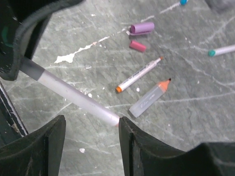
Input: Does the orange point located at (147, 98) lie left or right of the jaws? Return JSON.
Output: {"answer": "right"}
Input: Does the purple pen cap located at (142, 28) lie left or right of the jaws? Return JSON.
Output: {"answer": "right"}
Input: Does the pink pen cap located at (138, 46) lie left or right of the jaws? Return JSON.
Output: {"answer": "right"}
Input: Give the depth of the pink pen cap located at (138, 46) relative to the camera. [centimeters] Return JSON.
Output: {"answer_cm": 34.0}
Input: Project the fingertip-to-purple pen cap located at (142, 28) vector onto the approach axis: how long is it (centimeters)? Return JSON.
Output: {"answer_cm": 22.8}
